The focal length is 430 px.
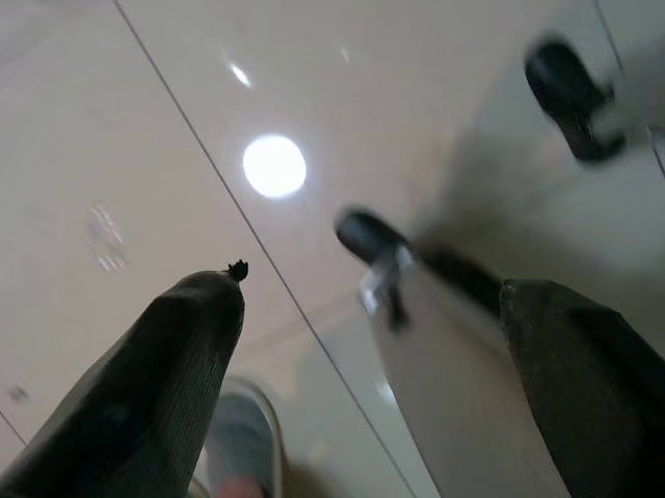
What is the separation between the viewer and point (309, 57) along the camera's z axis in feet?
1.968

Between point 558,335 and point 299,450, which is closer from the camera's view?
point 558,335

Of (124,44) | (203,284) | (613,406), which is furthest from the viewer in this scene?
(124,44)

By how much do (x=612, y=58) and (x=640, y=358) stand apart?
0.695 metres

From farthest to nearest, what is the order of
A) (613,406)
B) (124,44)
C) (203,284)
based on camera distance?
1. (124,44)
2. (203,284)
3. (613,406)

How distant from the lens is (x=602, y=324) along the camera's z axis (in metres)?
0.072

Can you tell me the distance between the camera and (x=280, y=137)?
2.064 feet

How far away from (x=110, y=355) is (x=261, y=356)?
65.4 cm

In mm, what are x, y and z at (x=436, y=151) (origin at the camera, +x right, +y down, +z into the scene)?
(151, -145, 625)

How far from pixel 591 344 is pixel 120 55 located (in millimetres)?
721

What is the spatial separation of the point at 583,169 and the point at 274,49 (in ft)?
1.597

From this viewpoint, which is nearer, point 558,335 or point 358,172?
point 558,335

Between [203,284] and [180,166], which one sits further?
[180,166]

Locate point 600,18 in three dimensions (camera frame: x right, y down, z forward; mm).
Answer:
(368, -323, 584)

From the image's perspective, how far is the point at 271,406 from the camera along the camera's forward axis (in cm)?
70.7

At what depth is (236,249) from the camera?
2.192ft

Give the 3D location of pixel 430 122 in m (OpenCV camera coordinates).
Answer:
(0.139, -0.185, 0.615)

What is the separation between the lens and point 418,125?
2.019 feet

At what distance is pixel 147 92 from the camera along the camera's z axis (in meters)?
0.628

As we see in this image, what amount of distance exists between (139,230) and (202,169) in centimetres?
14.4

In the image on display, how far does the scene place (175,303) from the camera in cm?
7.6

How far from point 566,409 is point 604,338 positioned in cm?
1.5

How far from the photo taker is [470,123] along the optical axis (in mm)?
617
